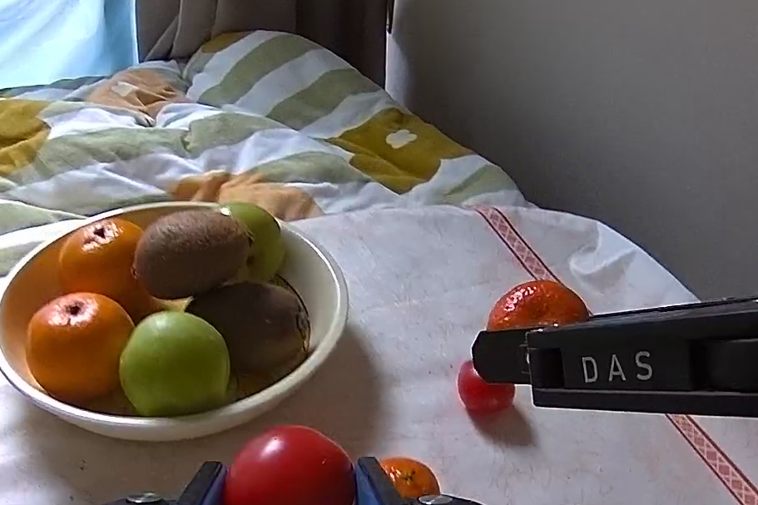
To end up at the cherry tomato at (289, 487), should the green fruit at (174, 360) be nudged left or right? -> Right.
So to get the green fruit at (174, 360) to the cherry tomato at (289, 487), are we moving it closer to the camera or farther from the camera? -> Closer.
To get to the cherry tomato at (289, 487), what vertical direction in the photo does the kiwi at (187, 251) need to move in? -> Down.
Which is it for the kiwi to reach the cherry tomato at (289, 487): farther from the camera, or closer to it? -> Closer.
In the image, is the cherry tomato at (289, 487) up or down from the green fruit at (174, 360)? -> Down.
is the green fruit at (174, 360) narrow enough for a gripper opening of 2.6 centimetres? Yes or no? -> No.
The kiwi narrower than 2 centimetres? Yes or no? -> No.
